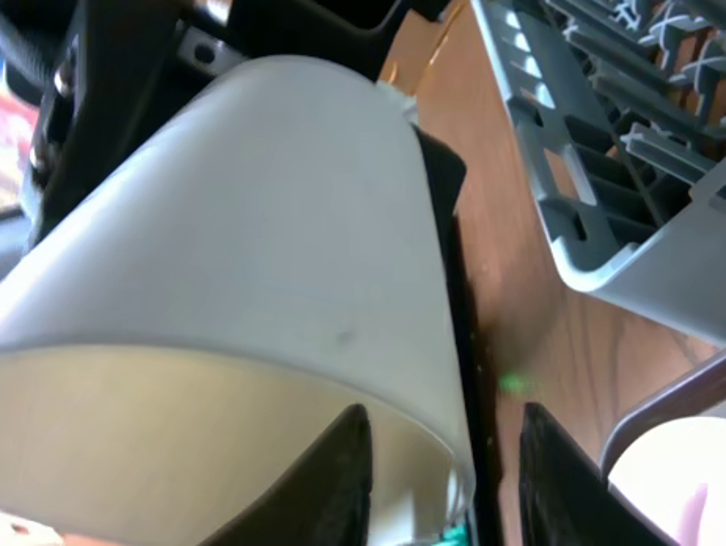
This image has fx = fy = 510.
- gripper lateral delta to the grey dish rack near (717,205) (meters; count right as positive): +0.099
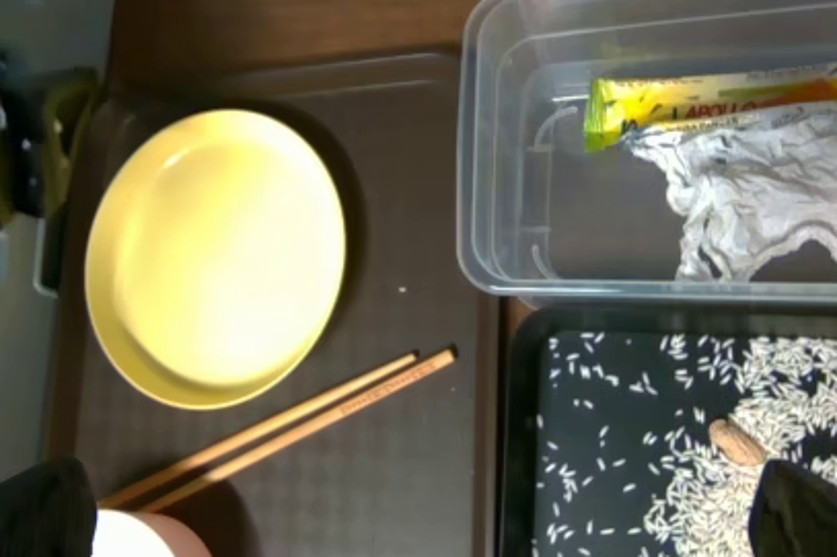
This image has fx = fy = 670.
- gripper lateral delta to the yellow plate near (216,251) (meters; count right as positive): -0.128
